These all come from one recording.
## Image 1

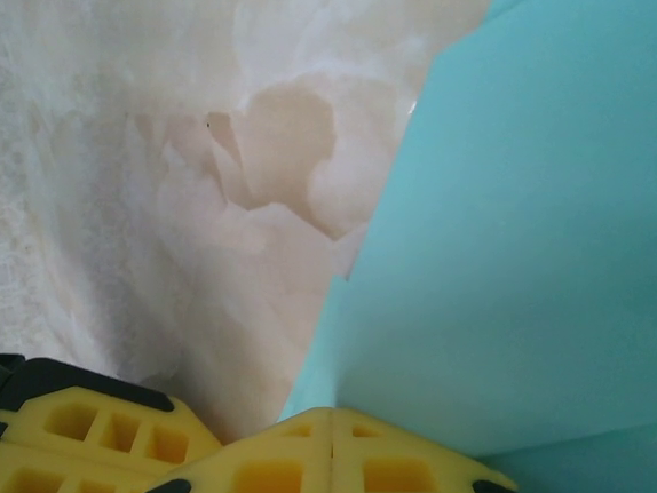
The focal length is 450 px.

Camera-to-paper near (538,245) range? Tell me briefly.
The depth is 2.3 inches.
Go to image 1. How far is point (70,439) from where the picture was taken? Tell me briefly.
The camera is 3.9 inches from point (70,439).
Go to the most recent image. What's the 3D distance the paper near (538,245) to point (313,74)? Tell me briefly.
It comes to 1.9 inches.
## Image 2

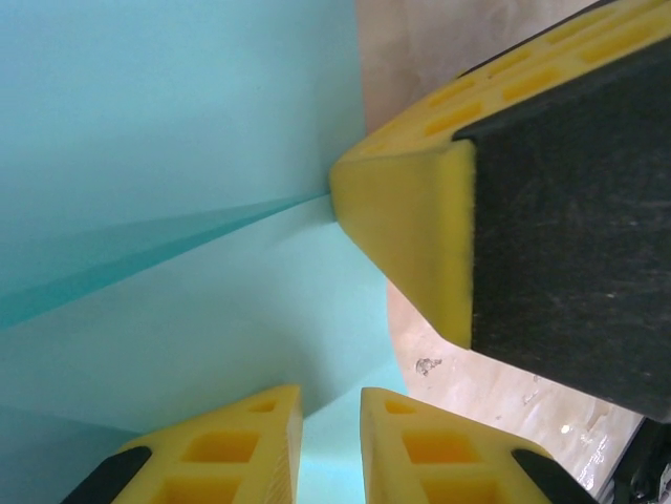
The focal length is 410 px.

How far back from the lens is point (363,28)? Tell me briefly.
Maybe 3.5 inches.
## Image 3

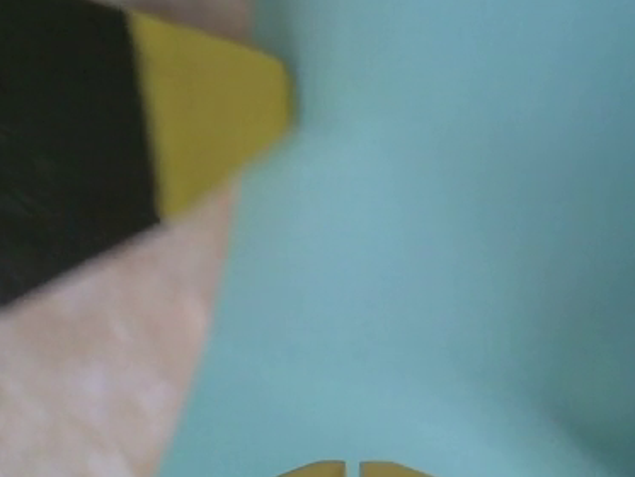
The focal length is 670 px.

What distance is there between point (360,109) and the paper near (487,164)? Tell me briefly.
Somewhere around 1.2 inches.
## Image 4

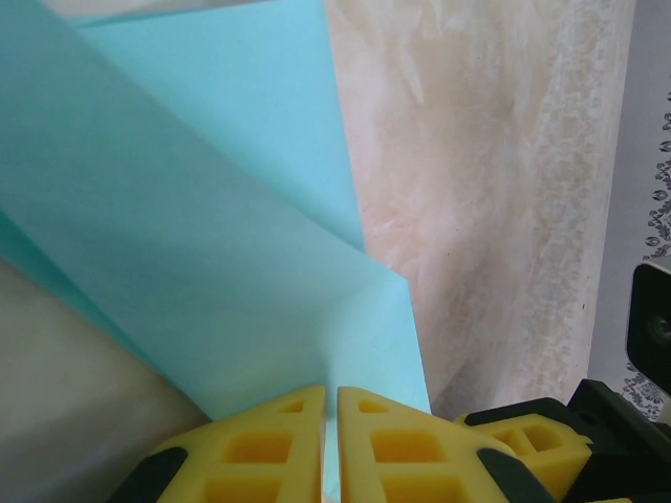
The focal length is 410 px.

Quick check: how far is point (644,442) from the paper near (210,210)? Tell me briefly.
~5.5 inches
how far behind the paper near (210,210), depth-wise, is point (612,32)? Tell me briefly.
Just about 11.1 inches.
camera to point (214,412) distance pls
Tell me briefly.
About 3.0 inches.
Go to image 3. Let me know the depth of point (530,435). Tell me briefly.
Somewhere near 4.4 inches.
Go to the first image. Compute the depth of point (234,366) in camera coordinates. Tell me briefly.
Maybe 4.5 inches.
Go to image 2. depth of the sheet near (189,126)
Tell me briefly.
Depth: 2.8 inches.
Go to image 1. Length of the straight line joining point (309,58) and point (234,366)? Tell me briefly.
~3.0 inches
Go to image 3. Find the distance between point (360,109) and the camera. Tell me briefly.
Point (360,109) sits about 5.1 inches away.
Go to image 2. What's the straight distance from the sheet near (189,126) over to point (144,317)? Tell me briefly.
I get 1.3 inches.
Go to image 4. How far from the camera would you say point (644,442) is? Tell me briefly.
It's 4.7 inches away.
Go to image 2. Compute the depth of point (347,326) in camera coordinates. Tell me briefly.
It's about 4.0 inches away.
